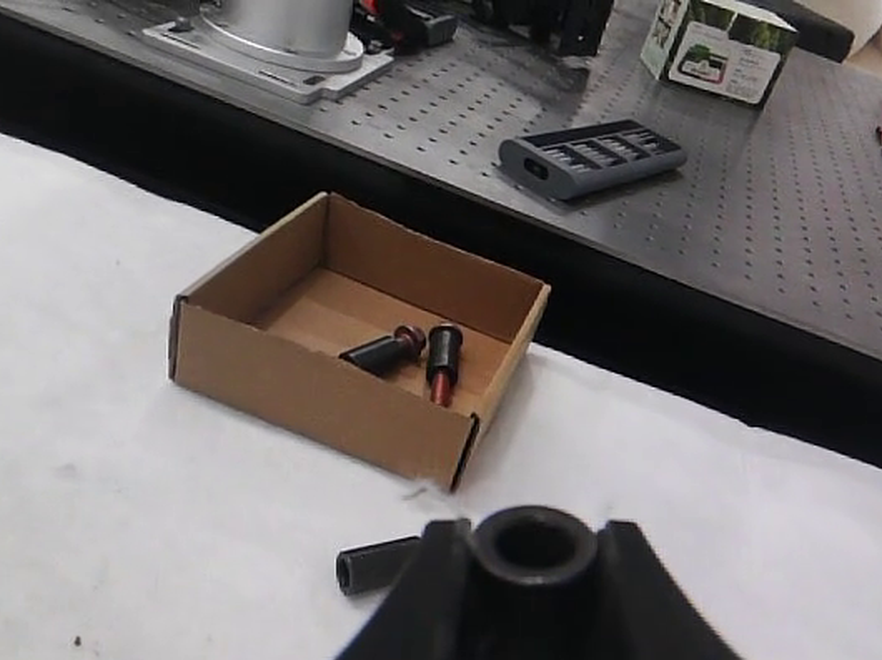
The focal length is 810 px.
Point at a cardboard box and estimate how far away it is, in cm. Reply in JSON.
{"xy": [333, 275], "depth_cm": 51.9}
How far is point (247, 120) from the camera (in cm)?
55.9
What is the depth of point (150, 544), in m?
0.32
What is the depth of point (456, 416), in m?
0.37
